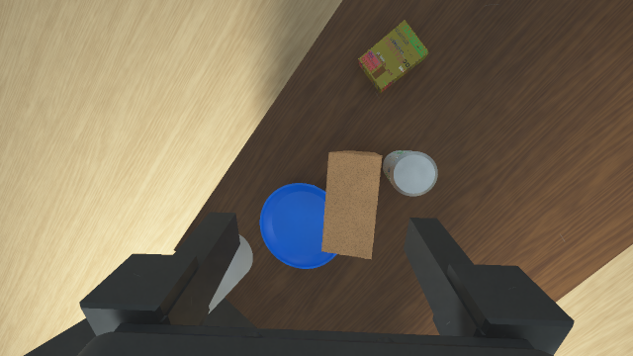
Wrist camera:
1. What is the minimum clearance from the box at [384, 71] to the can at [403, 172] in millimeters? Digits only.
100
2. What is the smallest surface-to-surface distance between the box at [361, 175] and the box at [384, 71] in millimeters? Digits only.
98
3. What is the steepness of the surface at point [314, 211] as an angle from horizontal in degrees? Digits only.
0
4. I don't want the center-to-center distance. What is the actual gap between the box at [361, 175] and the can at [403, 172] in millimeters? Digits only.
16
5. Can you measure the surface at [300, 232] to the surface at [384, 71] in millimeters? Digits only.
315
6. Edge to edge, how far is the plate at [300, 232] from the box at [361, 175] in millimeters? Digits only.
10
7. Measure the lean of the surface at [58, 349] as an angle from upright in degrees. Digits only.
0
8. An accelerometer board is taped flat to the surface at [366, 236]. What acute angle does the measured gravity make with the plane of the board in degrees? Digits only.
90
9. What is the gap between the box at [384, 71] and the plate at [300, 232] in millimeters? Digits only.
189
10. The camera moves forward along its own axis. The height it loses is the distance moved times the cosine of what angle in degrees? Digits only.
14
